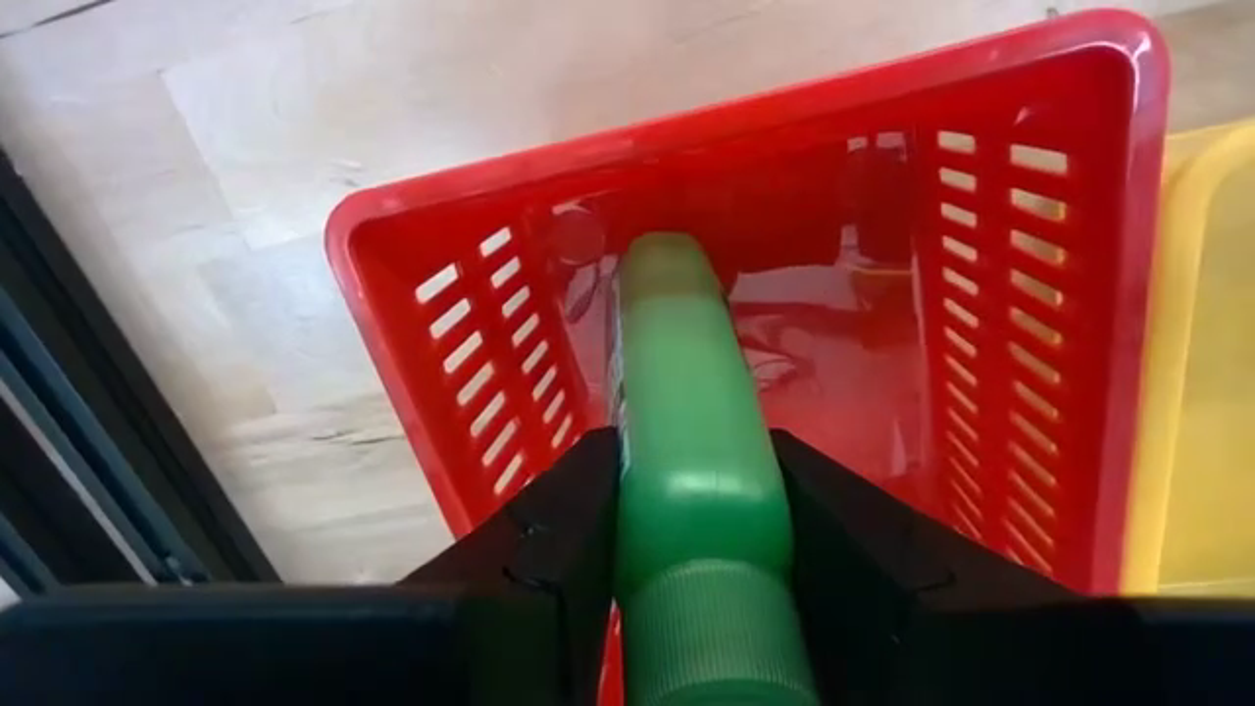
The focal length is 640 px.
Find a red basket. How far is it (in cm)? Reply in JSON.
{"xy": [912, 197], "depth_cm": 13.5}
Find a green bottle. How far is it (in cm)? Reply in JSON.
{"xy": [702, 559], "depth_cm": 7.6}
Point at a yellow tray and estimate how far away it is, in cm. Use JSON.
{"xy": [1191, 499], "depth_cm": 15.8}
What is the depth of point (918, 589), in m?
0.060
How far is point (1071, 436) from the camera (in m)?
0.104
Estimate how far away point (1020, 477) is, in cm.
12.4
